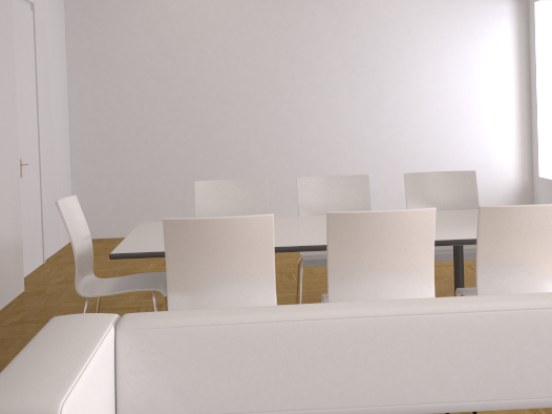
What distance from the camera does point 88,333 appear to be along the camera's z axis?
7.46 ft

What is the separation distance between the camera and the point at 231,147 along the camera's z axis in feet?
34.0

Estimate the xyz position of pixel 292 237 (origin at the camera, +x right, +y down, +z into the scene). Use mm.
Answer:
(83, 154, 4716)

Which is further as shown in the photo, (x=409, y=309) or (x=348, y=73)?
(x=348, y=73)

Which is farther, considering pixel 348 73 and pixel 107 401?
pixel 348 73

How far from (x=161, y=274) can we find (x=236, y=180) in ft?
3.60

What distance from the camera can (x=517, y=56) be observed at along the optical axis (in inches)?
408

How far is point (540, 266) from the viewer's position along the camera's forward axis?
411cm

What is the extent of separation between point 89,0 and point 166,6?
2.76 feet

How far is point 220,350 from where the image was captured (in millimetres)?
2363

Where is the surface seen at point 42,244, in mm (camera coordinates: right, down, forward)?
(-2185, 342, 8821)

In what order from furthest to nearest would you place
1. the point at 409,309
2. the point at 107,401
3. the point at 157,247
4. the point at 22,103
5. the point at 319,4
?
1. the point at 319,4
2. the point at 22,103
3. the point at 157,247
4. the point at 409,309
5. the point at 107,401

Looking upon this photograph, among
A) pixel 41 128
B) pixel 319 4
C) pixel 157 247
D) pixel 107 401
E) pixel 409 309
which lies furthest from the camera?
pixel 319 4

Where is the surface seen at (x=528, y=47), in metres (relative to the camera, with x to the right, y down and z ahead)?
(2.85, -1.80, 10.36)

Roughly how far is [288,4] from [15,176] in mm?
4172

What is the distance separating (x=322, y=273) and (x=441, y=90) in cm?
353

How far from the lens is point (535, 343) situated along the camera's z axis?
7.81 ft

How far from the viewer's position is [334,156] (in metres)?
10.4

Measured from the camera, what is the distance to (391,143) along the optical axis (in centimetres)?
1042

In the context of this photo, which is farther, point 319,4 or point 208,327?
point 319,4

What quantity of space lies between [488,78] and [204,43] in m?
3.22

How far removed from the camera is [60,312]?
6631 mm

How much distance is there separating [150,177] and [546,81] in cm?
451
